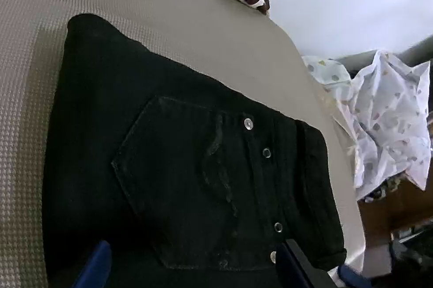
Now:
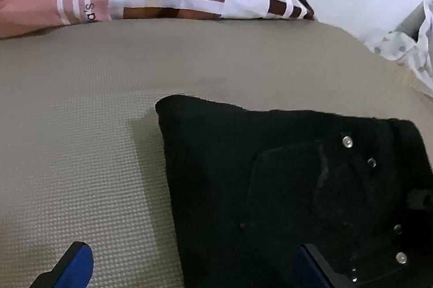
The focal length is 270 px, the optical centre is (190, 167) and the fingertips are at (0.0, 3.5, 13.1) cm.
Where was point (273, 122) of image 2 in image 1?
[177, 75]
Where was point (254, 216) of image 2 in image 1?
[130, 157]
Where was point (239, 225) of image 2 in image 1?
[110, 162]
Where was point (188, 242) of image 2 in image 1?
[55, 162]
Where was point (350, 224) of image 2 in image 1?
[232, 203]
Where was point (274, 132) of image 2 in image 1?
[175, 84]
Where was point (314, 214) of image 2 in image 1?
[199, 179]
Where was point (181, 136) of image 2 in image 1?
[82, 54]
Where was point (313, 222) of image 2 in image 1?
[196, 188]
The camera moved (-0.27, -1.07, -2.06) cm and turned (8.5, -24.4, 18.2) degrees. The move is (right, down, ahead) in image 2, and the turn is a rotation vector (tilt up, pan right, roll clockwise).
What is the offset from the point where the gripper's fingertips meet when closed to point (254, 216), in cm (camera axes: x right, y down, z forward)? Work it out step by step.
Match in image 1: (130, 157)
Lens distortion: too large to triangulate
Estimated depth ~ 17.0 cm
Right of the camera = (x - centre x) * depth / focal length = (254 - 190) * 17.0 / 270 = 4.0 cm
Down from the camera = (y - centre y) * depth / focal length = (216 - 167) * 17.0 / 270 = 3.1 cm
Offset = (right, down, depth) - fingertips = (4.0, 3.1, 17.0) - (0.0, 3.5, 13.1) = (4.0, -0.4, 3.9) cm
Between the fingers? no
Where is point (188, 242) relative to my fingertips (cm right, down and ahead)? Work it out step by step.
Match in image 1: (55, 162)
Lens distortion: too large to triangulate
Estimated depth ~ 17.1 cm
Right of the camera ~ -0.2 cm
Down from the camera ~ 4.9 cm
Offset = (right, down, depth) - fingertips = (-0.2, 4.9, 17.1) - (0.0, 3.5, 13.1) = (-0.2, 1.4, 4.0) cm
Between the fingers? no
